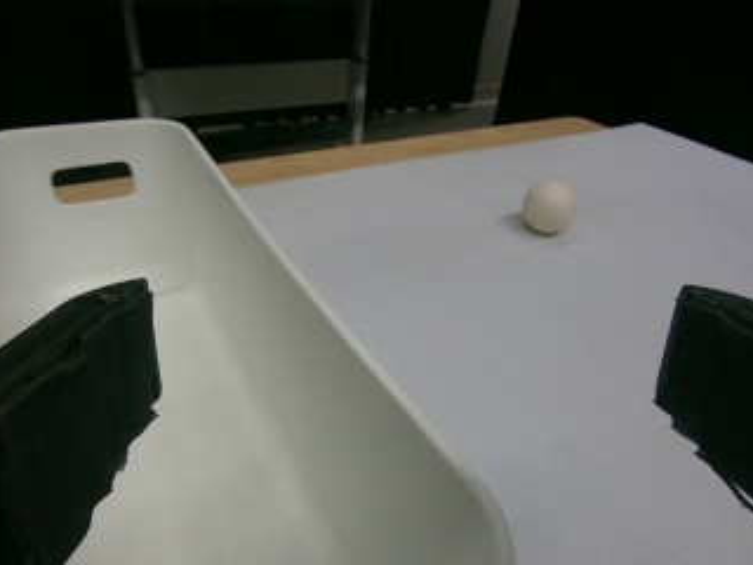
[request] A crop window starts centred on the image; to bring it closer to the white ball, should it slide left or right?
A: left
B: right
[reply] B
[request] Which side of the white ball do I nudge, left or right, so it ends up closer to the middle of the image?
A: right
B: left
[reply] A
